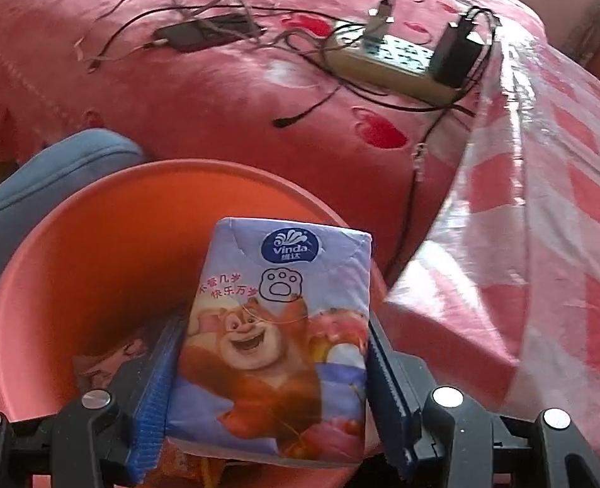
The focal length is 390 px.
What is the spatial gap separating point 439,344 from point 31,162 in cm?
28.9

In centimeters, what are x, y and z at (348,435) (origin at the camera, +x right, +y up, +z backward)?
(1.2, -4.6, -8.5)

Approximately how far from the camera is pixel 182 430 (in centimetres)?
8.5

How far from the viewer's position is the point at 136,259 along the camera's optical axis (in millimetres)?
250

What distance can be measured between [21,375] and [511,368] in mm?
215

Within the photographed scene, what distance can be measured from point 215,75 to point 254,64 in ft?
0.152

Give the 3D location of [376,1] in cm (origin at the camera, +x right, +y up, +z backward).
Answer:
(15.0, 44.3, -60.2)

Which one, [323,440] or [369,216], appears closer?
[323,440]

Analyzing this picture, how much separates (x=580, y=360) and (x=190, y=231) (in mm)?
243

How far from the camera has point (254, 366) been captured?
0.094 metres

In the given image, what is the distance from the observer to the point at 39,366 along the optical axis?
173 millimetres

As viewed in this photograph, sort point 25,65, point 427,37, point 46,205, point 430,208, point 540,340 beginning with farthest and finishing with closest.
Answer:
point 427,37
point 25,65
point 430,208
point 46,205
point 540,340

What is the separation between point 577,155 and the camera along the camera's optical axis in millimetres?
239

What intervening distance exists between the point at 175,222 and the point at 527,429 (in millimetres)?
230

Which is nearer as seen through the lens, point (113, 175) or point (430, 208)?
point (113, 175)

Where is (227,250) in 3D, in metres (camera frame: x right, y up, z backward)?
(-0.022, -0.002, -0.115)

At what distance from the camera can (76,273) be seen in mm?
210

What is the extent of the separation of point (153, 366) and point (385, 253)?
237mm

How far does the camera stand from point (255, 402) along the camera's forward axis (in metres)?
0.089

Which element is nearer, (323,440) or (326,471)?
(323,440)

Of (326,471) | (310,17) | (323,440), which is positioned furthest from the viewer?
(310,17)

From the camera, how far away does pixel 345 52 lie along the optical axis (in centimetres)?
38.4

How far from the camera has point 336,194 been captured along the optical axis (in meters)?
0.304
